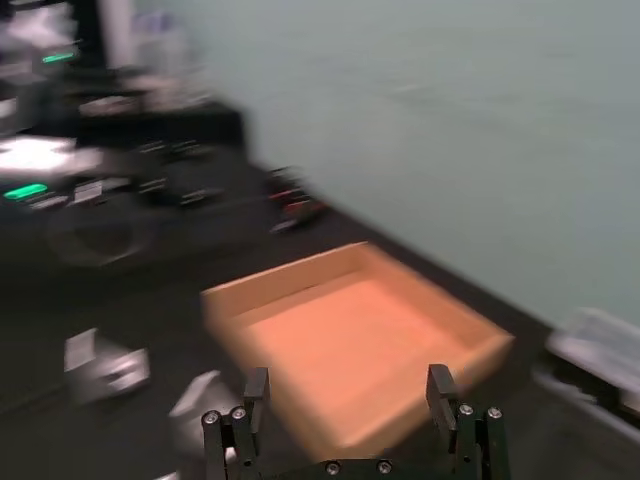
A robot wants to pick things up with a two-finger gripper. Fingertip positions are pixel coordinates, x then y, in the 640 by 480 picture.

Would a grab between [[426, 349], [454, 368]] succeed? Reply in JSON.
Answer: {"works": false, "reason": "misses"}

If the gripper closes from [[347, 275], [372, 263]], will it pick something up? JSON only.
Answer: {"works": false, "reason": "off_balance"}

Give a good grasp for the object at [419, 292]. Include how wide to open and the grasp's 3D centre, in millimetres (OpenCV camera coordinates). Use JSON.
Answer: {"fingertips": [[435, 378], [466, 402]], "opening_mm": 31, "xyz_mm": [112, 126, 331]}

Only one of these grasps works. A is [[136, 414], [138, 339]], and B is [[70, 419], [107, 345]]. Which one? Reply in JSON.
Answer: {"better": "B", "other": "slips"}

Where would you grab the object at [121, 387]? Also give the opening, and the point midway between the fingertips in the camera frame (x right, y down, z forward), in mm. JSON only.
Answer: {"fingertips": [[97, 420], [104, 344]], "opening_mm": 79, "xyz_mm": [-172, 109, 309]}

